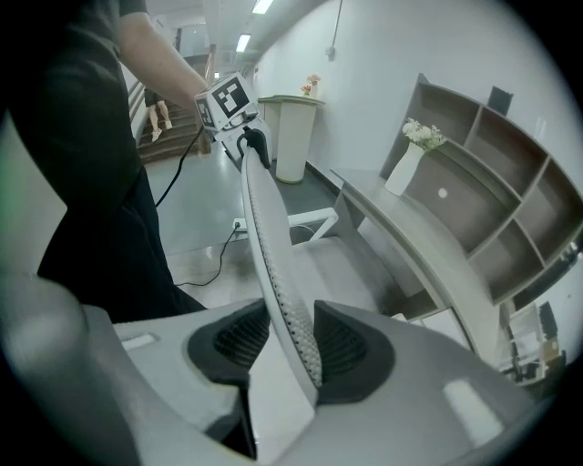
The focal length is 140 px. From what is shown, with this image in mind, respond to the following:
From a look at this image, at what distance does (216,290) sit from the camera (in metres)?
0.836

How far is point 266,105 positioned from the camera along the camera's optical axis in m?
1.211

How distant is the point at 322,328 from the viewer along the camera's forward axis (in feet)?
0.294

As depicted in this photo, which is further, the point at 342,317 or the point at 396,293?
the point at 396,293

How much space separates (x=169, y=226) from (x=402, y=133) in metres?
1.557

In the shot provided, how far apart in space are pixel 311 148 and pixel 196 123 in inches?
67.45

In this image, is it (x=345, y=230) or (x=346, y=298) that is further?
(x=345, y=230)

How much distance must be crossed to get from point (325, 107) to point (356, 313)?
166.3 centimetres

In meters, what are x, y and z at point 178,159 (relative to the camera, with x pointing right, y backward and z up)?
(-1.725, -1.578, 1.099)

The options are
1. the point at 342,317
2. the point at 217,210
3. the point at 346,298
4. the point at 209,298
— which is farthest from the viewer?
the point at 217,210

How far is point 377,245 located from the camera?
2.841 feet

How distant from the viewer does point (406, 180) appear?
0.487m

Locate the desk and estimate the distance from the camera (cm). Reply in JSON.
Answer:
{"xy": [411, 238], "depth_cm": 35.3}

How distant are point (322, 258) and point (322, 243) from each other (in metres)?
0.095

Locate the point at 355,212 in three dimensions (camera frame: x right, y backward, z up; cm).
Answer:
(40.9, -83.1, 12.6)

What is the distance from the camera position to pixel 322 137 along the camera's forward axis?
1.247 metres

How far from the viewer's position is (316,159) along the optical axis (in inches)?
56.74

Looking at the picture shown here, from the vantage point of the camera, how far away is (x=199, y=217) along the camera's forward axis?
91.1cm
